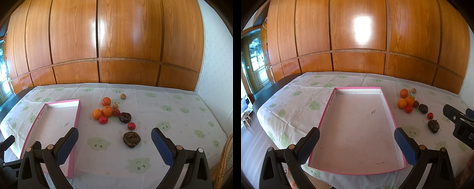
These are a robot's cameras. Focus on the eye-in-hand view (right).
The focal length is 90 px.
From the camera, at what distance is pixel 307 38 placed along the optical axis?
49.7 cm

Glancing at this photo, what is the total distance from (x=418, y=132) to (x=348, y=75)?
456 mm

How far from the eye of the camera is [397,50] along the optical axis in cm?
43.1

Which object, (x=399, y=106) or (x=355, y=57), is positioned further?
(x=355, y=57)

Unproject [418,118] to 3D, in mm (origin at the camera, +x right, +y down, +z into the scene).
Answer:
(209, 60, 248)

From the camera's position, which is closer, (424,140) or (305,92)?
(424,140)

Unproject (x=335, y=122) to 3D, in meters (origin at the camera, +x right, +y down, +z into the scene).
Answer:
(-0.058, 0.060, 0.241)

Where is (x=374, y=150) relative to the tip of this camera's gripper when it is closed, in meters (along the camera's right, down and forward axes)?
(0.040, 0.074, 0.044)

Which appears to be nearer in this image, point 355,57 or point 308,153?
point 308,153

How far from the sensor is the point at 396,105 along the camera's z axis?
305mm

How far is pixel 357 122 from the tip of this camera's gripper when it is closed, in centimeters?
11.5

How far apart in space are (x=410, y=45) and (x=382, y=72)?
0.27 m

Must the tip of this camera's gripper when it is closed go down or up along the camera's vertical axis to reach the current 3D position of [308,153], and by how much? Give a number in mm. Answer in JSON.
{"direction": "down", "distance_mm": 17}

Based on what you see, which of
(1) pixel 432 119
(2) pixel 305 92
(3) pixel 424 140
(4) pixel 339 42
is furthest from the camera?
(4) pixel 339 42

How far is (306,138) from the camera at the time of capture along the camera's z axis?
0.07m

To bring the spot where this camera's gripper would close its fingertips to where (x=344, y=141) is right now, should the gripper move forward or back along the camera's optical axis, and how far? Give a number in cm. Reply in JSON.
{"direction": "forward", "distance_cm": 6.5}

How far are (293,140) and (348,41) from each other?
0.59m

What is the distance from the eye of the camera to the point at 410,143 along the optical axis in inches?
2.59

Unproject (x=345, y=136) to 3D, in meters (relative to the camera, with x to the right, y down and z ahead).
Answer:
(-0.027, 0.085, 0.208)

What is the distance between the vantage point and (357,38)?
45.2 centimetres

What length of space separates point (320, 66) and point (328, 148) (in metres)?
0.64

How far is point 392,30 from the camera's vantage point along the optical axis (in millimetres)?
364

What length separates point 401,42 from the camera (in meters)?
0.39

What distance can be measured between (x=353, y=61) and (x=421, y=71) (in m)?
0.47

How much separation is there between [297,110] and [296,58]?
65.5 centimetres

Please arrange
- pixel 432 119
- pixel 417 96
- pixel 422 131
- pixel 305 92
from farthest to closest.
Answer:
pixel 305 92 → pixel 417 96 → pixel 432 119 → pixel 422 131

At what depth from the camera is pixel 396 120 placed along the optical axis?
0.817 ft
